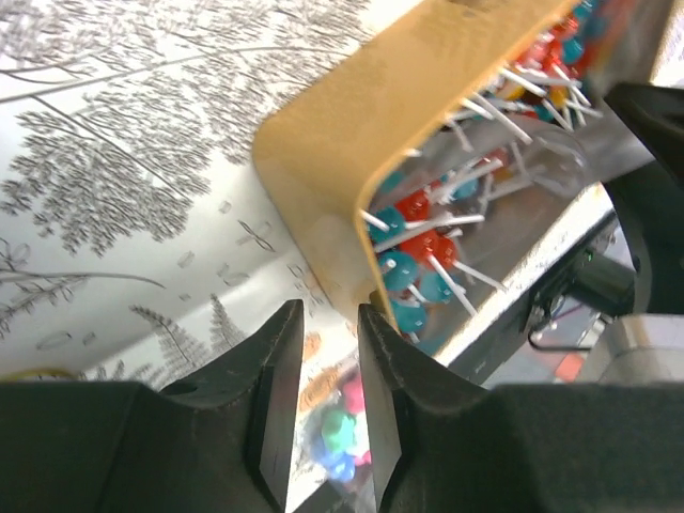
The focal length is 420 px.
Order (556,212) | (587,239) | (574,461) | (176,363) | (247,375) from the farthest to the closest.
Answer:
(587,239), (556,212), (176,363), (247,375), (574,461)

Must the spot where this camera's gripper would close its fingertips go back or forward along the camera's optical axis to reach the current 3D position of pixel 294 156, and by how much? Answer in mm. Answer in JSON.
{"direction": "back", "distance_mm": 30}

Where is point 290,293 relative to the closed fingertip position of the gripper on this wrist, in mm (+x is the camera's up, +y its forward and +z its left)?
(4, 31, 17)

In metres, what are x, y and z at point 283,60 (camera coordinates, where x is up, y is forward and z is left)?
(0.061, 0.126, 0.015)

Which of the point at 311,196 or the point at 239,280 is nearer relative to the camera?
the point at 311,196

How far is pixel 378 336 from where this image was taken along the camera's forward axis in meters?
0.108

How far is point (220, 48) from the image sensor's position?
0.112 m

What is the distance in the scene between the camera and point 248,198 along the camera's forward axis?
5.59 inches

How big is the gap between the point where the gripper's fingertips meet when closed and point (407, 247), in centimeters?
4.3

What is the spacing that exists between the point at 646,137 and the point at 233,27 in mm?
168

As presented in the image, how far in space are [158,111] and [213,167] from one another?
0.023m

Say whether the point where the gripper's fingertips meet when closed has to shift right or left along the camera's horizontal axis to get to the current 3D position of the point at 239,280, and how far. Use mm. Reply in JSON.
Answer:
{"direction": "left", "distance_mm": 34}

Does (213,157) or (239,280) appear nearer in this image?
(213,157)

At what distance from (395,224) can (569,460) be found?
0.136 metres

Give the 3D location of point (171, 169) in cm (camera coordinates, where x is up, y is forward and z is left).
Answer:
(2.6, 11.9, 4.6)

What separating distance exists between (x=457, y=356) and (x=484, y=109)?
25.9 cm

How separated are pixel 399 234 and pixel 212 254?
0.232 ft

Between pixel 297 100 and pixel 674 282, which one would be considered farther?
pixel 674 282

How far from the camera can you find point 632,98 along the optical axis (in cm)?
18.6

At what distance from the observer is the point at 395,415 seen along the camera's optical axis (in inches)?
2.47

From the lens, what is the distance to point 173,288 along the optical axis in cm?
13.9

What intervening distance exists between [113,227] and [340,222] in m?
0.063

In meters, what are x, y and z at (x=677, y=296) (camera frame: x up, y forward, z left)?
(-0.014, 0.155, -0.129)

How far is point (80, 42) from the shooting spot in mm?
92

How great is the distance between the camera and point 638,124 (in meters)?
0.176

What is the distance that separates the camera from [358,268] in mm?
129

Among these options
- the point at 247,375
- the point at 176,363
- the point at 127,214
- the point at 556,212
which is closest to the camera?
the point at 247,375
